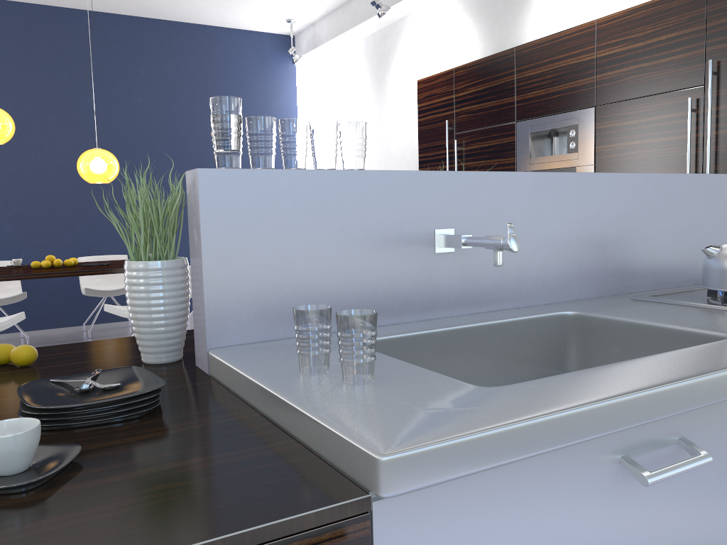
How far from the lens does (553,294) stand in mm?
1889

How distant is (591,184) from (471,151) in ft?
12.6

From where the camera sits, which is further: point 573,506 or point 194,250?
point 194,250

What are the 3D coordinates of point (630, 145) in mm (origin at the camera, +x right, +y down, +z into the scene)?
(1795, -858, 4240)

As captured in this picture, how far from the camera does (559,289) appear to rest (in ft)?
6.23

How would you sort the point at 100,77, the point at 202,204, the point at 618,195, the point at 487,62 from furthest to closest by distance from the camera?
the point at 100,77 → the point at 487,62 → the point at 618,195 → the point at 202,204

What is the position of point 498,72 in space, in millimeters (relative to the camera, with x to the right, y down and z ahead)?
(1135, -1678, 5285)

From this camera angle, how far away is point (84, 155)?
5.58 meters

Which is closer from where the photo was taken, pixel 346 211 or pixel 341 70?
pixel 346 211

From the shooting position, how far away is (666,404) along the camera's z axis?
1010 millimetres

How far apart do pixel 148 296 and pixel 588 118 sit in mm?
3911

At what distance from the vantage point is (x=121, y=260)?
625 centimetres

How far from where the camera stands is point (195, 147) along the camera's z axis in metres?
7.64

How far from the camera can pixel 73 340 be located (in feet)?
20.6

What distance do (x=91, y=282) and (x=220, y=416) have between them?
622 cm

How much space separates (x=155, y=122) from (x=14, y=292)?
2.47m

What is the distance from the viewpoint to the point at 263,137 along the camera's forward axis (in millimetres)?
1422

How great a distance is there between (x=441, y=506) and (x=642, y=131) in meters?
3.95

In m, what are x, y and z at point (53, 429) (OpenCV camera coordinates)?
(-0.51, 0.26, 1.04)

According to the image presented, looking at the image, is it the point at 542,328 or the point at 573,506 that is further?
the point at 542,328

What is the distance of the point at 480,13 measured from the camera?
18.1ft

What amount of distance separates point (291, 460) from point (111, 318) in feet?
23.0

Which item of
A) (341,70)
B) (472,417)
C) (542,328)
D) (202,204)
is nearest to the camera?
(472,417)
